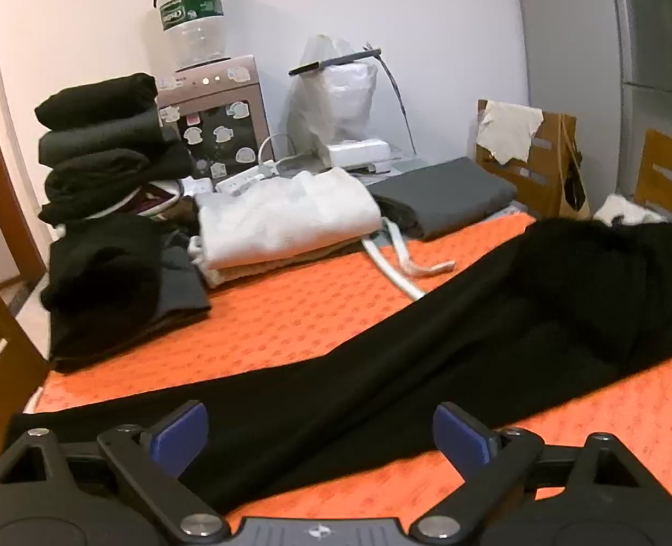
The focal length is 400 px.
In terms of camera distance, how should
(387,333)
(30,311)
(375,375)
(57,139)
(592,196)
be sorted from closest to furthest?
(375,375) → (387,333) → (57,139) → (592,196) → (30,311)

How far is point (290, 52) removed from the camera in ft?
3.76

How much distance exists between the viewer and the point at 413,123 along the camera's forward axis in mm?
1355

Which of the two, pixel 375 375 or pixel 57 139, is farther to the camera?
pixel 57 139

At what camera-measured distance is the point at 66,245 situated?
502 mm

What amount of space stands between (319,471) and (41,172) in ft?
4.38

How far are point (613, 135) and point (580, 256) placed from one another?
102.9cm

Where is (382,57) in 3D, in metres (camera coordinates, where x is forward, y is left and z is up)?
(1.224, -0.159, 0.729)

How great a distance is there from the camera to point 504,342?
0.39 m

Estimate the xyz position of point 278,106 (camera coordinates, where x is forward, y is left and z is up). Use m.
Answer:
(1.211, 0.176, 0.533)

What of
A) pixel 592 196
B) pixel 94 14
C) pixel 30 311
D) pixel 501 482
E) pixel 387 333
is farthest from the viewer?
pixel 30 311

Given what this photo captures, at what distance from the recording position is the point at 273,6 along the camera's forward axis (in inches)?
41.74

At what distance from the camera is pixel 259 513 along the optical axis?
27.1 centimetres

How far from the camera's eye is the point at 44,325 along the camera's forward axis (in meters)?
2.16

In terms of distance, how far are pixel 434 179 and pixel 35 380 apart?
82.4 centimetres

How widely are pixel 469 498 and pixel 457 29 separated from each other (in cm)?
155.5

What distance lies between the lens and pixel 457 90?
1.34 metres

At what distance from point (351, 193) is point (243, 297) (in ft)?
0.76

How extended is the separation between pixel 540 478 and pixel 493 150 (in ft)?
4.68

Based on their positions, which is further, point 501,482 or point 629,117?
point 629,117

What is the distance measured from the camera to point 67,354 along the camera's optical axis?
0.42m

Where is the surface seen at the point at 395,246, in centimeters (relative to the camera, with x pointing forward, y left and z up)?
(61.0, -8.9, 4.1)

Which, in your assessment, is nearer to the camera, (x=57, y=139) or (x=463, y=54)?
(x=57, y=139)
